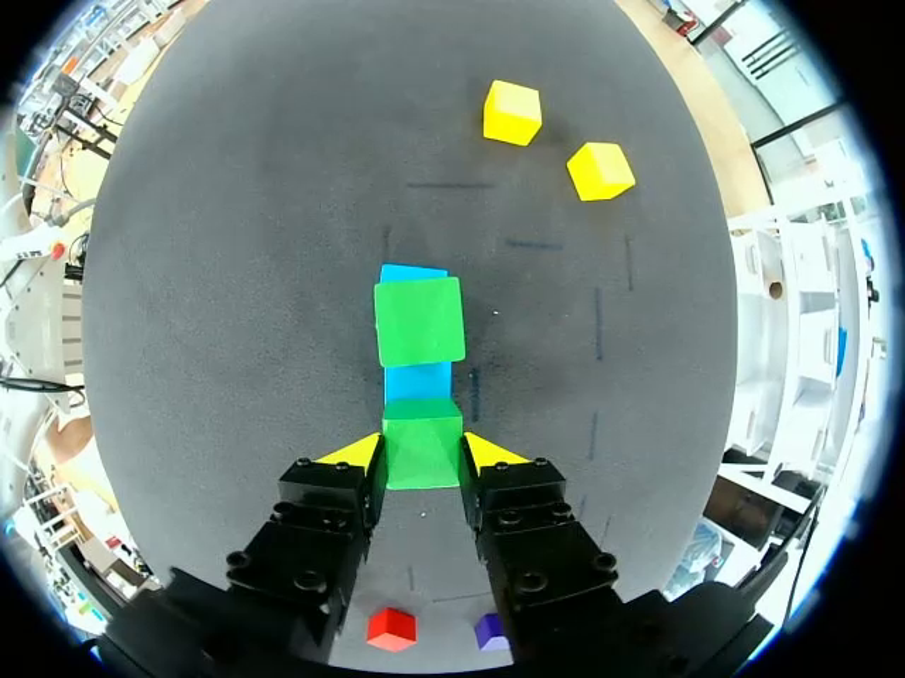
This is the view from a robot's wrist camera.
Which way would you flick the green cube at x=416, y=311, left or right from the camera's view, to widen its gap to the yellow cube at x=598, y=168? Left.
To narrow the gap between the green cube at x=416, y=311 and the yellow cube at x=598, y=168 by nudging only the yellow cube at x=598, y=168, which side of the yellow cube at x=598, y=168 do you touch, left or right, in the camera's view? Right.
